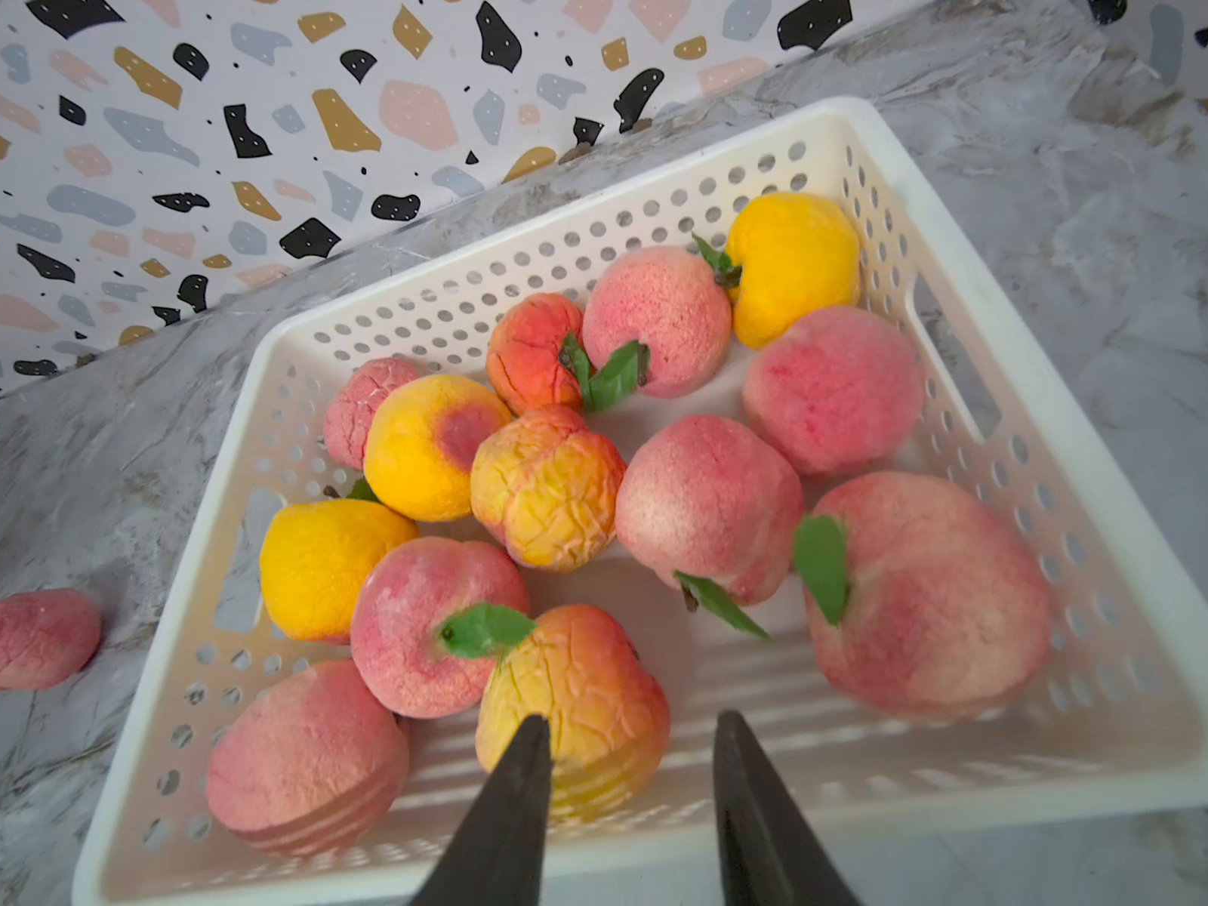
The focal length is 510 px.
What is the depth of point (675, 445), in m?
0.189
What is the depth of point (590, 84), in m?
0.428
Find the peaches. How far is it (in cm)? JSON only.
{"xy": [707, 502], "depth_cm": 17.6}
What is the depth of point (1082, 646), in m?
0.142
